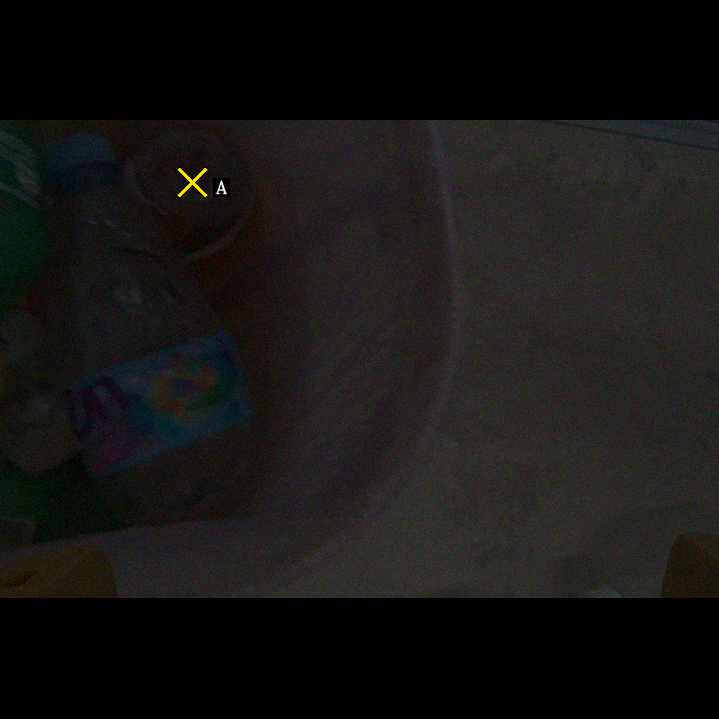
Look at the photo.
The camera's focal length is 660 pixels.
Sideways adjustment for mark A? 87 millimetres to the left.
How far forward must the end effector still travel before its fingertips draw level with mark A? 228 millimetres.
